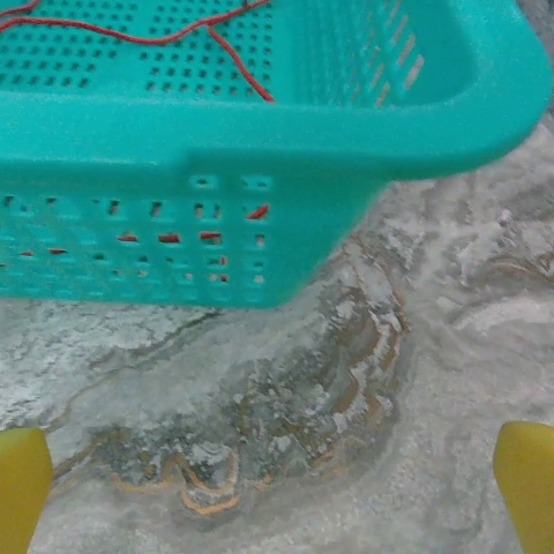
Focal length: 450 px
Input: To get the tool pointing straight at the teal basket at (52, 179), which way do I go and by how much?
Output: left: 33 mm / up: 57 mm
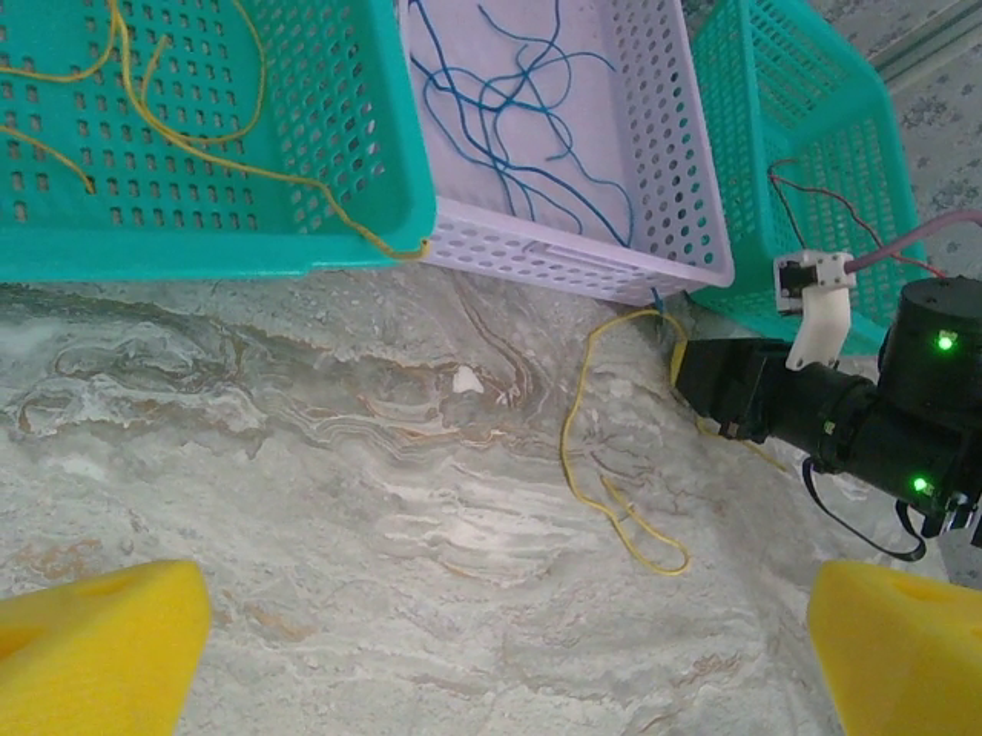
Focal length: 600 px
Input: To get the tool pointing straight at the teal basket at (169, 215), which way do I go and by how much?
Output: left: 168 mm / up: 12 mm
